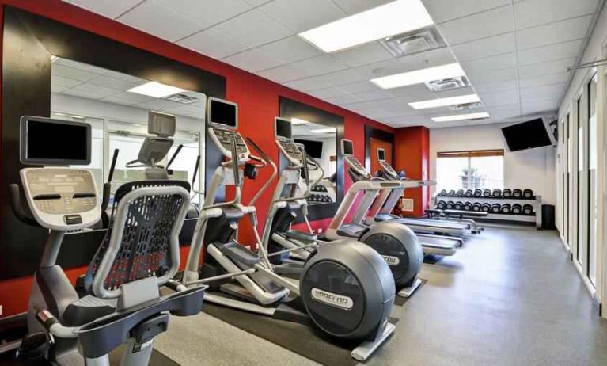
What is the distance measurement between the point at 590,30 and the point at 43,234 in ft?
19.3

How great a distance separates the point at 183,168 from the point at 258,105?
1.65 m

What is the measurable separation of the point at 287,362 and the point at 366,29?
333 centimetres

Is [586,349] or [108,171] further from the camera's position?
[108,171]

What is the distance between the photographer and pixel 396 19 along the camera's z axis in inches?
128

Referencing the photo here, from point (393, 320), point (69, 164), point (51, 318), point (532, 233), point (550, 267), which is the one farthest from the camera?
point (532, 233)

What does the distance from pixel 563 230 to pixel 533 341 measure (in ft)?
17.3

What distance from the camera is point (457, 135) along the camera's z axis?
395 inches

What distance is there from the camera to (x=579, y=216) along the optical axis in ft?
14.2

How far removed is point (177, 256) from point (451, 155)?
10099 mm

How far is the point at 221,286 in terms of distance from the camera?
3.50 m

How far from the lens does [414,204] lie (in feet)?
31.8

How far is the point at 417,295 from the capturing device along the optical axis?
139 inches

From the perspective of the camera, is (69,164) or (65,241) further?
(65,241)

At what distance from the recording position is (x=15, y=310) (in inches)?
106

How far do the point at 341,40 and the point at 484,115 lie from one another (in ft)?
19.8

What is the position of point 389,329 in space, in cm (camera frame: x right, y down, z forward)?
(71, 122, 260)

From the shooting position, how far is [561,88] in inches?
220

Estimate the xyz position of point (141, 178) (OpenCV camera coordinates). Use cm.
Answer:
(-192, -5, 371)

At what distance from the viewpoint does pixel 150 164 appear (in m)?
3.38

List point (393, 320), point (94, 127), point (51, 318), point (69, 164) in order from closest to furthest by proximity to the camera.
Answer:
point (51, 318) < point (69, 164) < point (393, 320) < point (94, 127)

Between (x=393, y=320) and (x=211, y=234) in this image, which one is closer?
(x=393, y=320)

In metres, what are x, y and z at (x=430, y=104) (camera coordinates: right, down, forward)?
(2.83, -1.73, 6.96)
